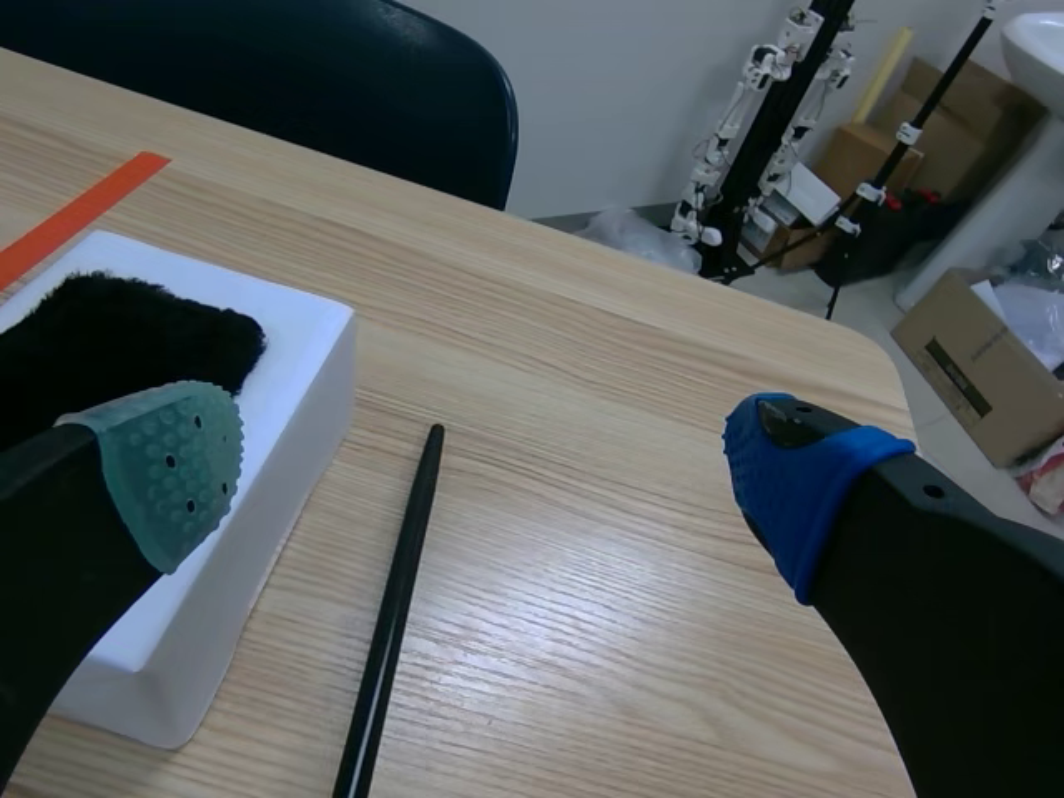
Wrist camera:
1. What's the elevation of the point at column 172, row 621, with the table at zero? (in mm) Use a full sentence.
The point at column 172, row 621 is 77 millimetres above the table.
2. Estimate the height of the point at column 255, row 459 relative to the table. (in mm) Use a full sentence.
The point at column 255, row 459 is 79 millimetres above the table.
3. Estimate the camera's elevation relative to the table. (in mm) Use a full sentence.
The camera is 275 millimetres above the table.
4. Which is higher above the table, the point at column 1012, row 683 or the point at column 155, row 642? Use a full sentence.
Of the point at column 1012, row 683 and the point at column 155, row 642, the point at column 1012, row 683 is higher.
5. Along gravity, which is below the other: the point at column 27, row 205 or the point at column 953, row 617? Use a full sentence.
The one that's lower is the point at column 27, row 205.
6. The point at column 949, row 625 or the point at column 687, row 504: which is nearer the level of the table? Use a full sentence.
The one that's lower is the point at column 687, row 504.
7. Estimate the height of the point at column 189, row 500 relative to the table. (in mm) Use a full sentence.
Measured up from the table, the point at column 189, row 500 is at 176 millimetres.
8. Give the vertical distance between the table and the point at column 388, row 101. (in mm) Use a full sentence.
The point at column 388, row 101 is 28 millimetres above the table.
